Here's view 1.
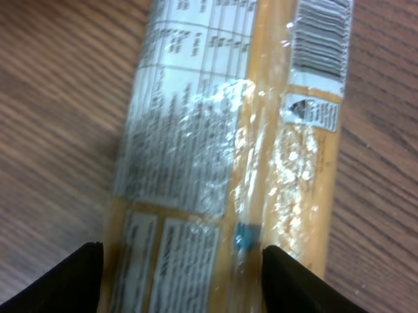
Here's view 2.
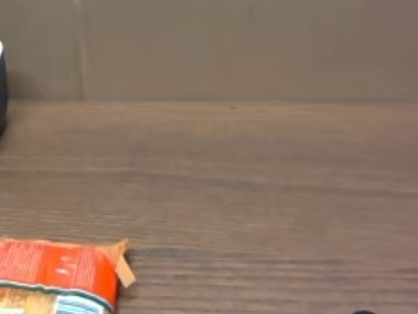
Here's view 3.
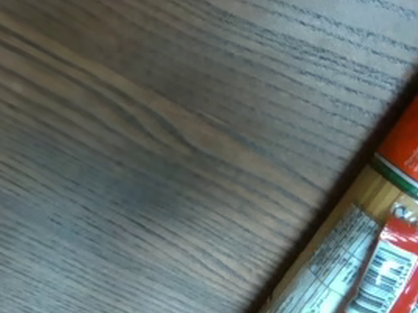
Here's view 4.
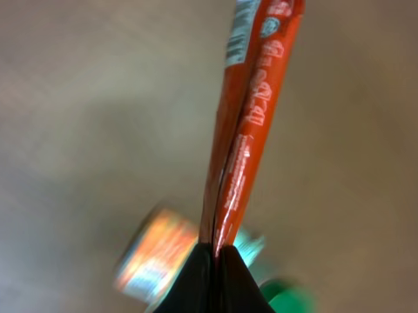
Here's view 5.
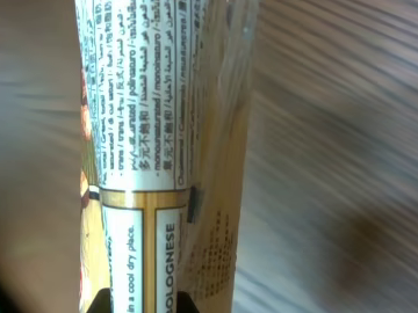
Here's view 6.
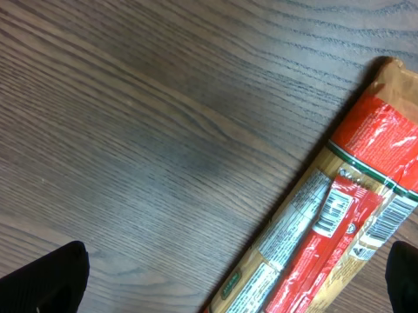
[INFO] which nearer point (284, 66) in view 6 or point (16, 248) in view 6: point (284, 66) in view 6
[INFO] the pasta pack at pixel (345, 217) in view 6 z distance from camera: 18.4 cm
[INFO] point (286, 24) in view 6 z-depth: 18.6 cm
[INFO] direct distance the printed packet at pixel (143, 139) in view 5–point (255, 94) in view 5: 15.6 cm
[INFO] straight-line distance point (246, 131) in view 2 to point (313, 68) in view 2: 10.3 cm
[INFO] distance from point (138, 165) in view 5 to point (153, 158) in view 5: 0.3 cm
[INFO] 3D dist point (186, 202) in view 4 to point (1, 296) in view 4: 19.7 cm
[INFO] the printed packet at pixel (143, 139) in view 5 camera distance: 6.7 cm
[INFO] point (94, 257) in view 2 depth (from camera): 35.8 cm
